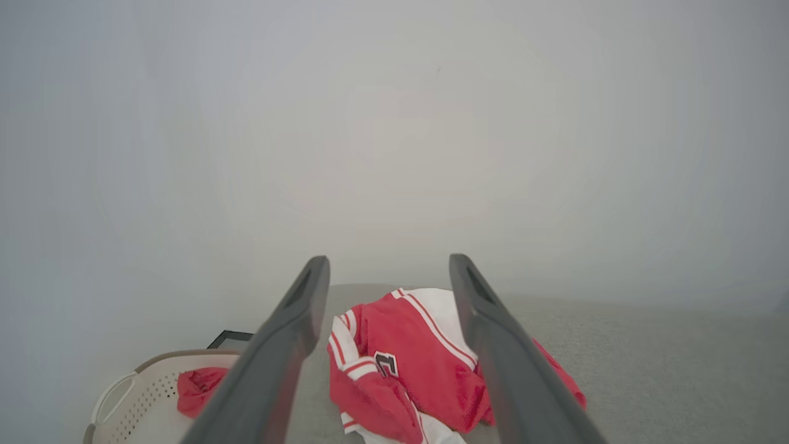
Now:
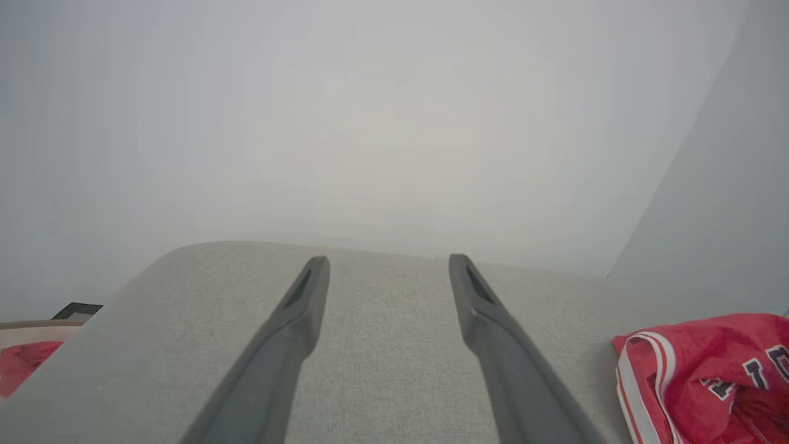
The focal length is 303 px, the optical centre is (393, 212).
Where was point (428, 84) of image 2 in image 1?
[538, 114]
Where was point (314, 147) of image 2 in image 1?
[422, 189]
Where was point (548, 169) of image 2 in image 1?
[691, 189]
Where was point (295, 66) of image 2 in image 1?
[403, 118]
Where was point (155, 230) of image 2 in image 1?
[289, 269]
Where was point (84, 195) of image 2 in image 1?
[236, 242]
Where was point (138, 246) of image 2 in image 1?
[276, 282]
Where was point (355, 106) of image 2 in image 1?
[461, 147]
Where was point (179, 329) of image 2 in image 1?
[325, 377]
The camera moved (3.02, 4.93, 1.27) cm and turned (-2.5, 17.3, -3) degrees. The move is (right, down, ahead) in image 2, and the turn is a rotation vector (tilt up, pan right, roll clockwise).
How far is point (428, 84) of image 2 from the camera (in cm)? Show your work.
Same point in image 1: (538, 114)
Lens distortion: small
With the camera's turn undone = (538, 114) rotated by (2.5, -17.3, 3) degrees = (443, 114)
Shift in y = 114 - 84 = 30 px
Pixels from centre = 114 - 212 = -98 px
Depth = (focal length * move down - pixels from centre * move ahead) / shift = (303 * 4.93 - (-98) * 1.27) / 30 = (1493.79 - (-124.46)) / 30 = 1618.25 / 30 = 53.9 cm
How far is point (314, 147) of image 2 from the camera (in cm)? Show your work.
Same point in image 1: (422, 189)
Lens distortion: small
With the camera's turn undone = (422, 189) rotated by (2.5, -17.3, 3) degrees = (331, 174)
Shift in y = 174 - 147 = 27 px
Pixels from centre = 174 - 212 = -38 px
Depth = (focal length * move down - pixels from centre * move ahead) / shift = (303 * 4.93 - (-38) * 1.27) / 27 = (1493.79 - (-48.26)) / 27 = 1542.05 / 27 = 57.1 cm
